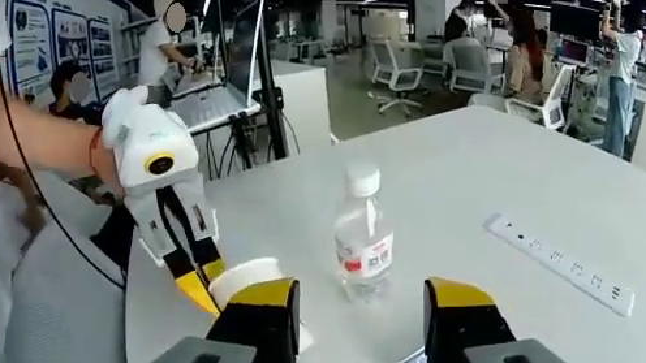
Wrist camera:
relative to the white power strip, is the bottle left or right in the picture?

left

I need to know whether the bottle is narrow enough for fingers that open to 3.7 cm. Is it? Yes or no?

no

